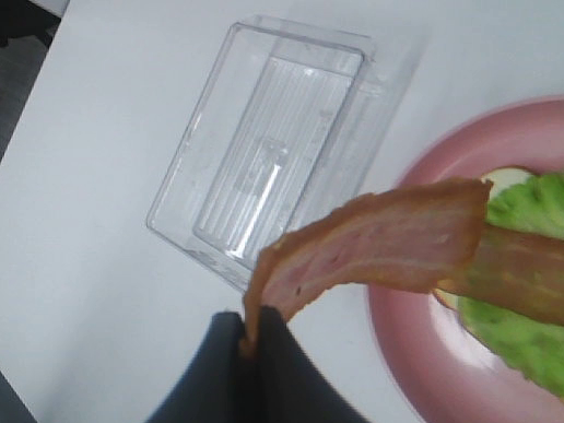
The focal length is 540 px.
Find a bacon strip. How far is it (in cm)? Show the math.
Location: (526, 273)
Edges: (511, 309), (529, 234)
Span in the image = √((529 - 511)² + (309 - 234)²) = 77 px
Real span ≈ 4.3 cm
Distance from the camera = focal length × real span / span in the image = 540 × 4.3 / 77 = 30.2 cm
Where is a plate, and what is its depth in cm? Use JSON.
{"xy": [502, 421], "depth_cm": 30.9}
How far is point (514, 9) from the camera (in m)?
0.37
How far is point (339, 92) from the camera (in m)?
0.43
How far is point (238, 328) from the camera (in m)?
0.10
